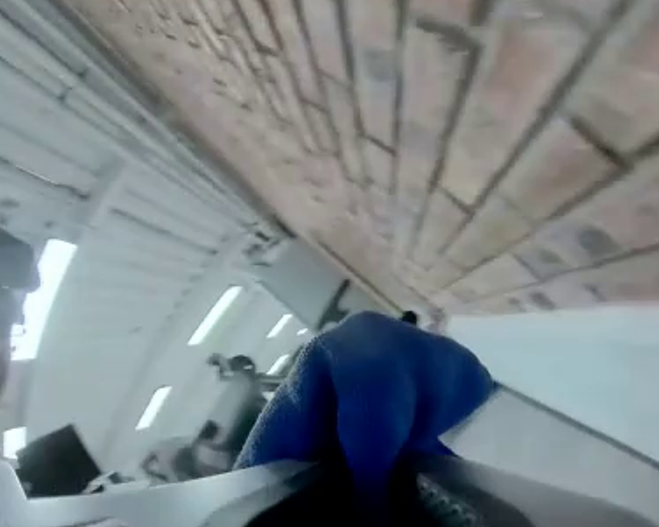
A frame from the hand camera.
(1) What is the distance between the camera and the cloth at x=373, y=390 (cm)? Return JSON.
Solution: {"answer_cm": 7.1}
